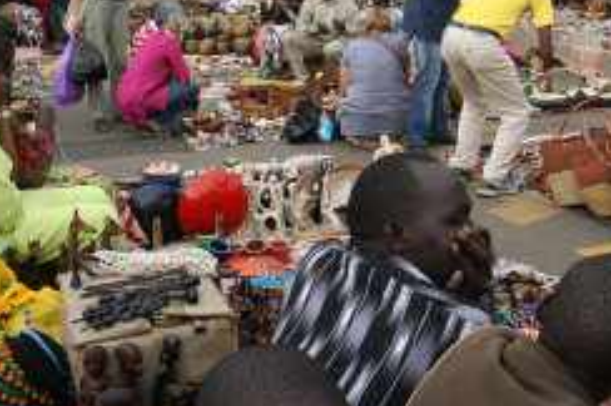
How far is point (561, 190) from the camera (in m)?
7.406
